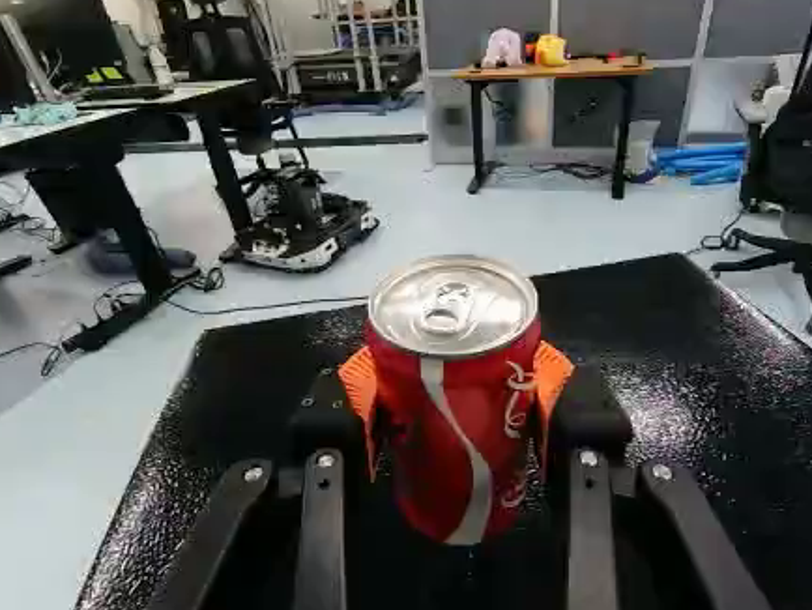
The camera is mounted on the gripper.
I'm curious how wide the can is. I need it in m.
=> 0.053m.
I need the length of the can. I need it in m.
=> 0.114m.
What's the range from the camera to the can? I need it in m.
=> 0.145m.
